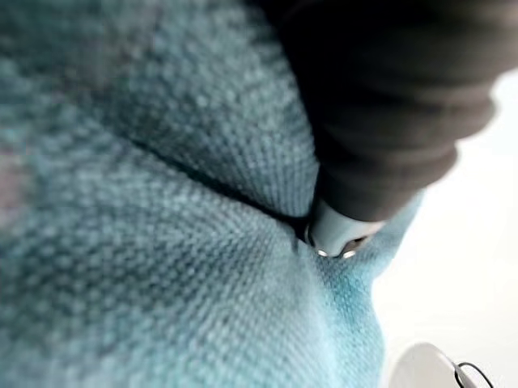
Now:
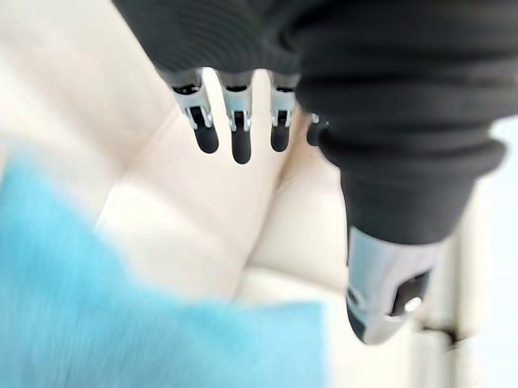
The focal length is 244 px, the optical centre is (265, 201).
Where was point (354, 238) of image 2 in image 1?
on the gripper
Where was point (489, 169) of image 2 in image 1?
on the gripper
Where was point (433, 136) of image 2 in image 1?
on the gripper
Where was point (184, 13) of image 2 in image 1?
moved
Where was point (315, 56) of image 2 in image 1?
on the gripper
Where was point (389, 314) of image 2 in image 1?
on the gripper
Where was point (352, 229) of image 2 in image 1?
on the gripper
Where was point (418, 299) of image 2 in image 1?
on the gripper
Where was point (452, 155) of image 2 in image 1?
on the gripper
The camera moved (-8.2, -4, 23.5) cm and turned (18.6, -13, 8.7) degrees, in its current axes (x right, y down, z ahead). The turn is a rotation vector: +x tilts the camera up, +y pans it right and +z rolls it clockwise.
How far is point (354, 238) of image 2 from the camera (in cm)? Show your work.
In image 1: it moves with the camera, so can't triangulate
Estimated depth ≈ 6.7 cm
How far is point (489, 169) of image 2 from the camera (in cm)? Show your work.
In image 1: it moves with the camera, so can't triangulate
Estimated depth ≈ 5.0 cm
